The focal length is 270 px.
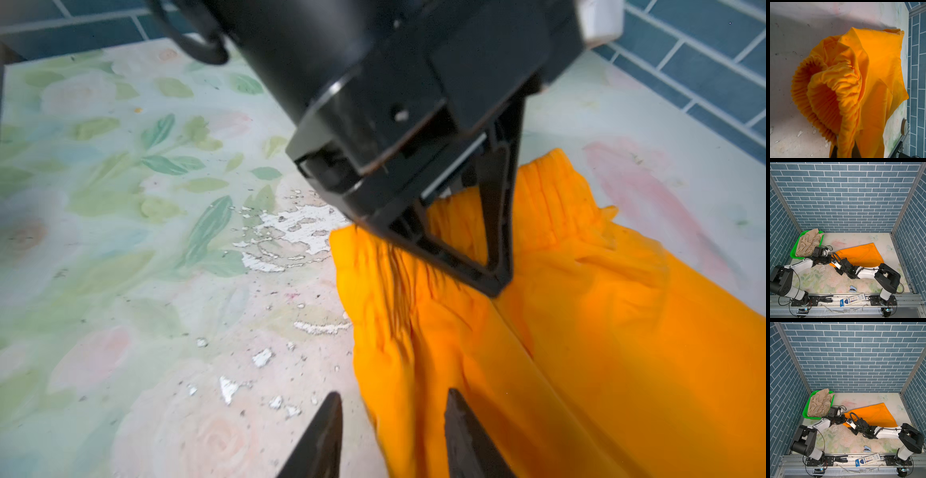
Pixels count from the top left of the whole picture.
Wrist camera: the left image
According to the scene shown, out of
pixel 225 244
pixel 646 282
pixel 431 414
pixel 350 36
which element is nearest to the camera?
pixel 350 36

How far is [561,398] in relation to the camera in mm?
153

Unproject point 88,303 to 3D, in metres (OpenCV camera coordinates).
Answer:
(-0.199, 0.035, 0.180)

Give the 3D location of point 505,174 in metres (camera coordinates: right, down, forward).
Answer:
(0.046, -0.026, 0.105)

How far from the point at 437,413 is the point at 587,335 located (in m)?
0.101

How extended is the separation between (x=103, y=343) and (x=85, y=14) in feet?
1.177

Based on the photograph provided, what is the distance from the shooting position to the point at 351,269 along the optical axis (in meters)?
0.144

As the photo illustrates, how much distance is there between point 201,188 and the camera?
0.753ft

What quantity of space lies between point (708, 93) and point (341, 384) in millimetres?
546

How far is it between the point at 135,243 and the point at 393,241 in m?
0.219

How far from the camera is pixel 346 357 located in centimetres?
17.6

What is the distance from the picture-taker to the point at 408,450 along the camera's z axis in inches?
5.21

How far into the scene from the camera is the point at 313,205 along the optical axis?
0.754ft

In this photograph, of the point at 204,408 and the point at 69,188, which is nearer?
the point at 204,408

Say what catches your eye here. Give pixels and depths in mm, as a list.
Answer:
- orange shorts [580, 330]: 163 mm

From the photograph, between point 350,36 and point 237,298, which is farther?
point 237,298

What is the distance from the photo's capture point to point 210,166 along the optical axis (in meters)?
0.241

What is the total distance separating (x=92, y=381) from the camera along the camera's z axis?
0.159 meters
